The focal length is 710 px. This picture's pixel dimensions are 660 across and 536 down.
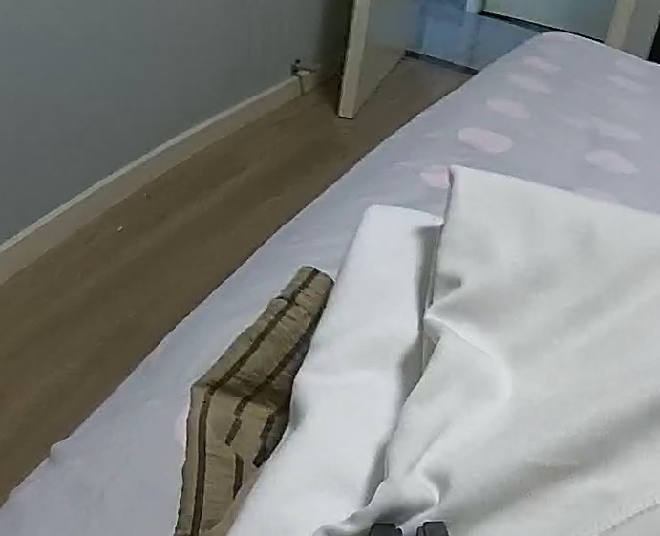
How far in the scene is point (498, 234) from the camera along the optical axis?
0.210 metres

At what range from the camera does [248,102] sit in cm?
201.5

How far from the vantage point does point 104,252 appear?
143.7cm

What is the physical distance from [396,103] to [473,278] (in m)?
2.223

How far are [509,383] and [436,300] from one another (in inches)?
1.47

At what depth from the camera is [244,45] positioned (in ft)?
6.201

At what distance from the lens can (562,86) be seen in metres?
1.215

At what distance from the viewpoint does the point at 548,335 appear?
18.1 centimetres

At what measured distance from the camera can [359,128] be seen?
2129 millimetres

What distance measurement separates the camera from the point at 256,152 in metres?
1.905

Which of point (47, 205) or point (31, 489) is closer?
point (31, 489)

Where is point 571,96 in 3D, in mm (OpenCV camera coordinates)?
(411, -310, 1173)

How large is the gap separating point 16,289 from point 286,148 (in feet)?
2.889

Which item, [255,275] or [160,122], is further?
[160,122]

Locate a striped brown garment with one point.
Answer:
[243, 395]

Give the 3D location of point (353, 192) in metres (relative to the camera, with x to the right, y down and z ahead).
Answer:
(0.025, -0.083, 0.778)

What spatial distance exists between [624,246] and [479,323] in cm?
5.1

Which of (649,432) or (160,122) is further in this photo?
(160,122)
